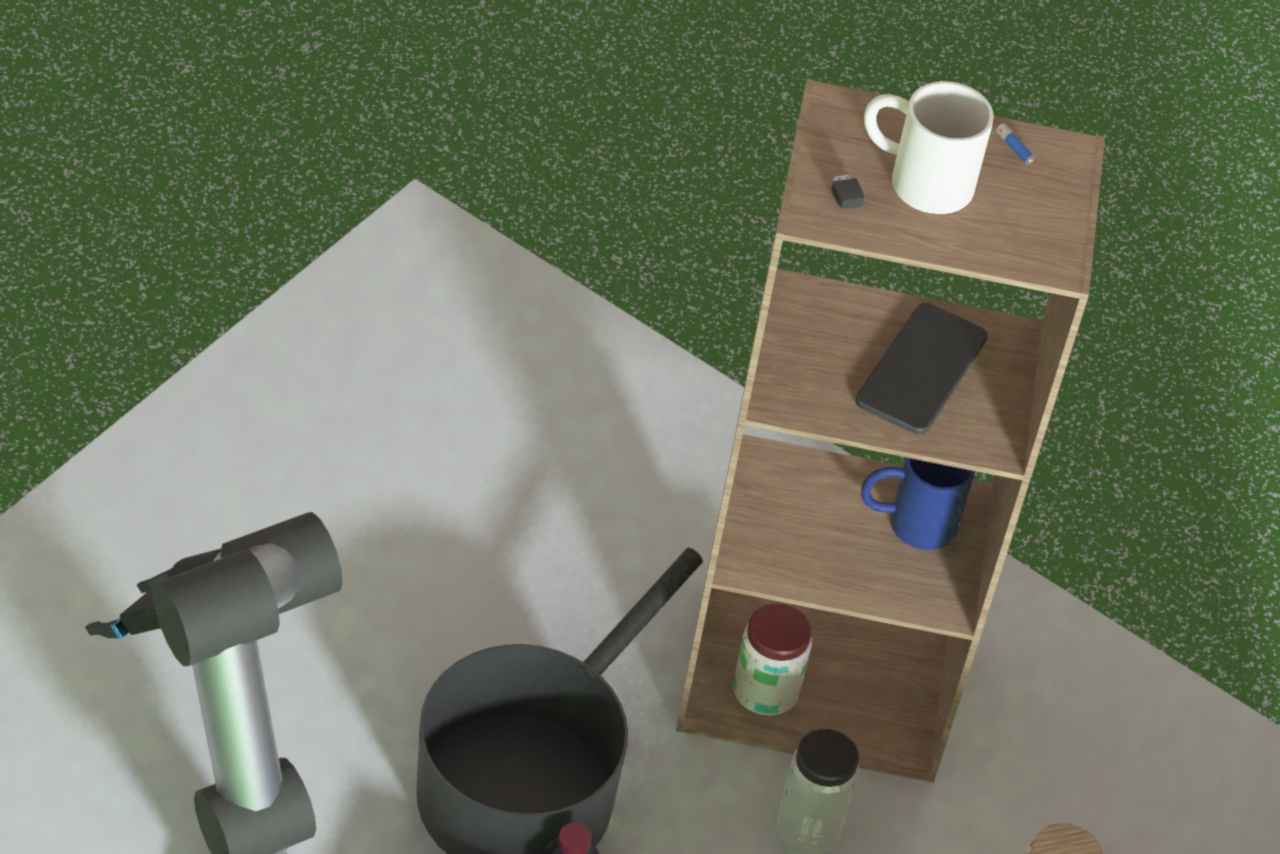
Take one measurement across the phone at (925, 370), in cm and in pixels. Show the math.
True span ≈ 7.2 cm
Endpoints: (889, 346), (954, 389)
Span in the image = √((954 − 889)² + (389 − 346)²) = 78 px
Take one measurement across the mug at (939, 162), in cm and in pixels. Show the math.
True span ≈ 10.7 cm
Endpoints: (921, 87), (951, 211)
Span in the image = √((951 − 921)² + (211 − 87)²) = 128 px
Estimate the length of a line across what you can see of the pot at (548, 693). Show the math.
True span ≈ 17.4 cm
Endpoints: (457, 661), (626, 721)
Span in the image = √((626 − 457)² + (721 − 661)²) = 179 px
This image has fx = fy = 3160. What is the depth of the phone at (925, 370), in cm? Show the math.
Distance = focal length × true span / span in the image = 3160 × 7.2 / 78 = 291.7 cm
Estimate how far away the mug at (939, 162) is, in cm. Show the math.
Distance = focal length × true span / span in the image = 3160 × 10.7 / 128 = 264.2 cm
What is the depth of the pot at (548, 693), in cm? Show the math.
Distance = focal length × true span / span in the image = 3160 × 17.4 / 179 = 307.2 cm
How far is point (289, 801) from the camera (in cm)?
284.2
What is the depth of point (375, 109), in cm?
465.9
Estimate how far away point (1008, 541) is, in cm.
287.0
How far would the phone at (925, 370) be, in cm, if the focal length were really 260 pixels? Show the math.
Distance = focal length × true span / span in the image = 260 × 7.2 / 78 = 24.0 cm
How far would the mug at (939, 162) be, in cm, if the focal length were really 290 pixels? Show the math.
Distance = focal length × true span / span in the image = 290 × 10.7 / 128 = 24.2 cm
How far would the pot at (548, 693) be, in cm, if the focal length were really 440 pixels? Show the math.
Distance = focal length × true span / span in the image = 440 × 17.4 / 179 = 42.8 cm
